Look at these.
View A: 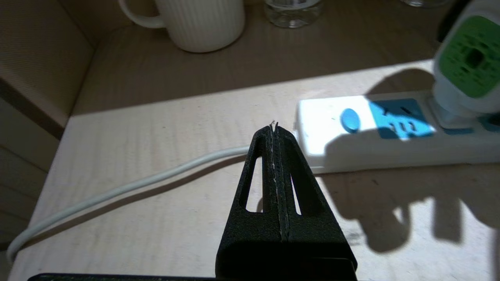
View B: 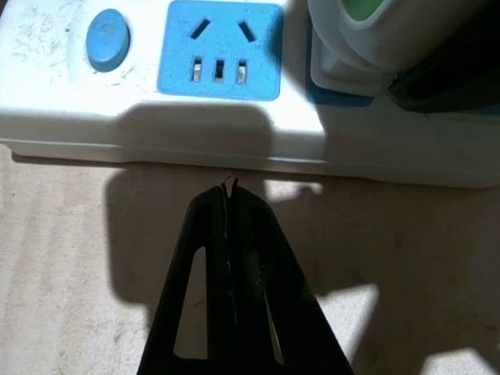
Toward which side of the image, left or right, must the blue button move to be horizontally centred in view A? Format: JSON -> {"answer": "left"}
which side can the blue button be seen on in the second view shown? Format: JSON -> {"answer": "left"}
